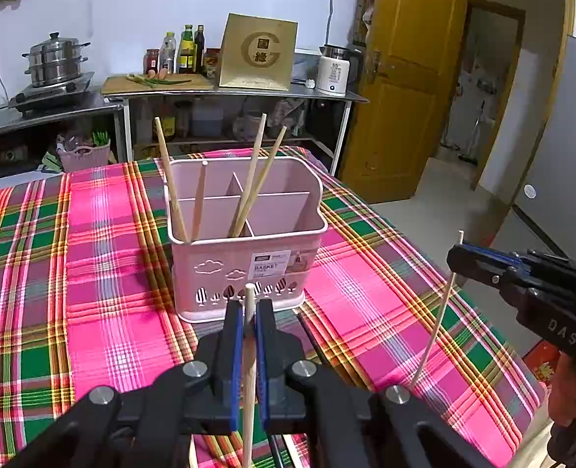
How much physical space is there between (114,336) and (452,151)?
13.110 feet

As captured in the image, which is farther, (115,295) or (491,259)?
(115,295)

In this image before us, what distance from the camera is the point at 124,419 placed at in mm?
57

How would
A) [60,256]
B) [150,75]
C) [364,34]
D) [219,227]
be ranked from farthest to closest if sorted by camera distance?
[364,34]
[150,75]
[60,256]
[219,227]

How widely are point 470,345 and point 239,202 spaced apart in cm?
34.8

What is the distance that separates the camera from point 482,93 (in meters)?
3.14

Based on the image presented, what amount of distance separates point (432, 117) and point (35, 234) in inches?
85.43

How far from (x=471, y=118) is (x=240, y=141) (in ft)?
11.30

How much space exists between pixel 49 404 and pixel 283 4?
1809mm

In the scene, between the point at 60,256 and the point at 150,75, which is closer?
the point at 60,256

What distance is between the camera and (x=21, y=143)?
0.86 m

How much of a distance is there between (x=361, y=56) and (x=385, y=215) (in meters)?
1.06

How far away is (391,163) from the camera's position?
1.87m

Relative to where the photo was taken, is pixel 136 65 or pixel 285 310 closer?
pixel 285 310

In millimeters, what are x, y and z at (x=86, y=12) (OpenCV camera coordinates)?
(-903, -1064, 900)

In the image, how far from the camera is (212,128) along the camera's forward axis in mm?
1466

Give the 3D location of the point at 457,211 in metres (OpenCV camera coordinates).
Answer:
(1.417, -0.176, 2.239)

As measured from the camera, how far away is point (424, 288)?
40.6cm

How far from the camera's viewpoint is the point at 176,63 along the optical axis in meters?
1.26

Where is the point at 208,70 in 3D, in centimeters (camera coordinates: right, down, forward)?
(-37.1, -80.5, 129.6)

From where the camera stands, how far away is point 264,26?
96.6 cm

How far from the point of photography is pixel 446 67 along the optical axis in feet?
5.23

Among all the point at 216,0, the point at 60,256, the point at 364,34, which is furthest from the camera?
the point at 364,34
